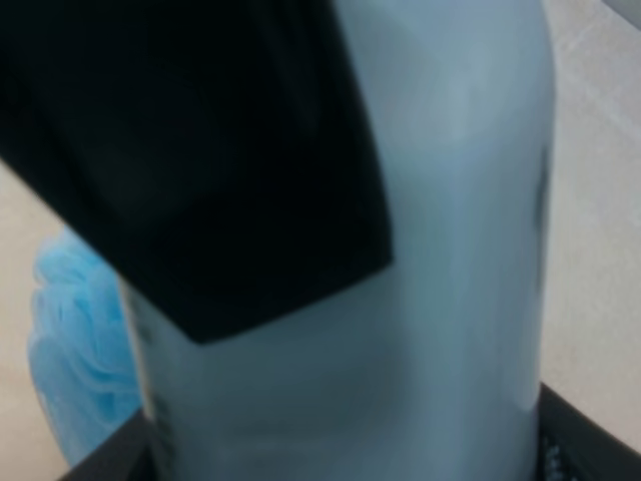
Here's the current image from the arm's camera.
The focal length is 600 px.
Give me the depth of the surface at column 619, row 342. Give it in centimeters. Reply in plain English.
About 35.3 cm from the camera.

From where this photo was taken, how far away is the surface at column 599, row 391? Give it in centimeters. Reply in plain English.
Its depth is about 10.4 cm.

From the camera, how far is the surface at column 50, row 198? Give it in centimeters. Reply in plain English.
37.0 cm.

What's the distance from my viewpoint to the surface at column 601, row 103? Give it in centimeters. Reply in plain English.
Its depth is about 42.4 cm.

Please report the distance between the lens and the surface at column 51, row 228. Give it in centimeters. Reply in plain English.
It's roughly 36.3 cm from the lens.

Guess how far the surface at column 615, row 62 is from the lens. Give it in centimeters. Reply in plain English.
The surface at column 615, row 62 sits about 43.9 cm away.

What's the range from the camera to the surface at column 550, row 143? Give it in centimeters. Reply in plain English.
Around 40.7 cm.

Tell me the distance between the surface at column 599, row 391 and the surface at column 550, row 143. Give it in centimeters. Reply in plain English.
33.4 cm or so.

